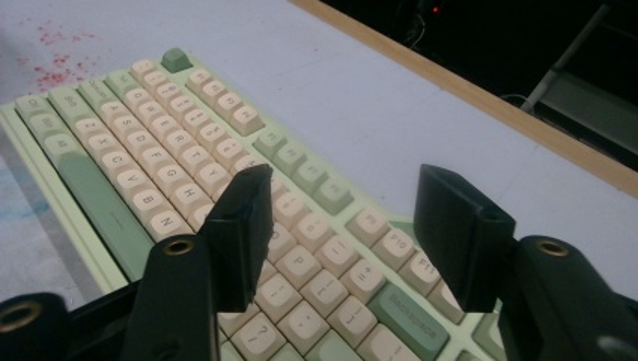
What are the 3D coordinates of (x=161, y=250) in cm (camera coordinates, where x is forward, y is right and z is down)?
(6.8, -3.3, 1.5)

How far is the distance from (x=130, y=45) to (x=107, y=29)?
0.138 ft

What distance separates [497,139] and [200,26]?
35.7cm

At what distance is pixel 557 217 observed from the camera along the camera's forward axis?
0.886 feet

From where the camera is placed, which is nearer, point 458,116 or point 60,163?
point 60,163

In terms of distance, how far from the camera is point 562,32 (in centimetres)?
126.5

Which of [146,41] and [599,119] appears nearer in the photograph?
[146,41]

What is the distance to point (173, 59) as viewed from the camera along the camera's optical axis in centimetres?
26.1

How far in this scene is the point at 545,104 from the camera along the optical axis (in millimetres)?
1386

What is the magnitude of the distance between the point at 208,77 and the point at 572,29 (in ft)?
5.003

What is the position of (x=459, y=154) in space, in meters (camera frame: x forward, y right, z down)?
(0.305, 0.132, -0.024)

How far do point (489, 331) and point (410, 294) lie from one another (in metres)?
0.039

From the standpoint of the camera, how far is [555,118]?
4.513 ft

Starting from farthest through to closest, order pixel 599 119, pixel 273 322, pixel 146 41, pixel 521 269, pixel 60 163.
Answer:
pixel 599 119, pixel 146 41, pixel 60 163, pixel 273 322, pixel 521 269

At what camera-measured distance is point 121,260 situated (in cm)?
15.7

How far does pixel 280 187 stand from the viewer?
0.192 meters

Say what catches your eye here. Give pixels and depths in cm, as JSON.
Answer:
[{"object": "green Backspace key", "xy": [410, 321], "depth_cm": 15.2}, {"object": "green spacebar", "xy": [94, 203], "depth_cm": 17.2}]

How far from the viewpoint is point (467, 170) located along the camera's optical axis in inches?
11.45
